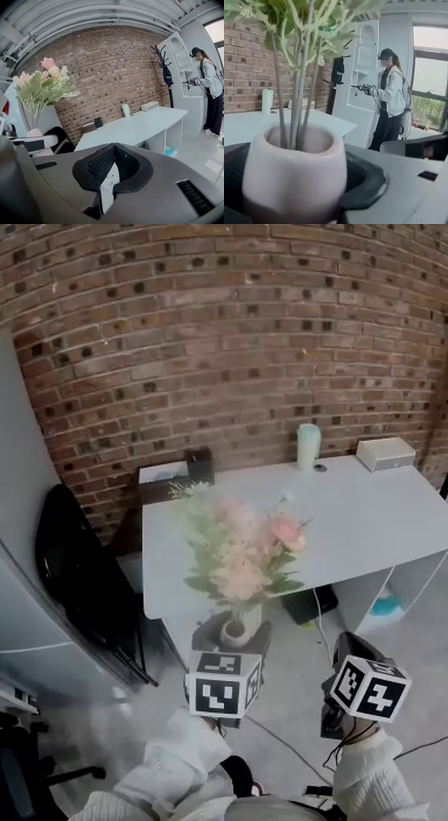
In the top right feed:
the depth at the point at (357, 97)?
192.2 cm
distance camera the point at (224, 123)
50.1 cm
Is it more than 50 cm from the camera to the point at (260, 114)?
yes
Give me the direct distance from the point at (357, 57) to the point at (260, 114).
137.7 cm
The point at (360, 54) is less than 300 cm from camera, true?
yes
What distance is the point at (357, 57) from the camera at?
156.9 cm
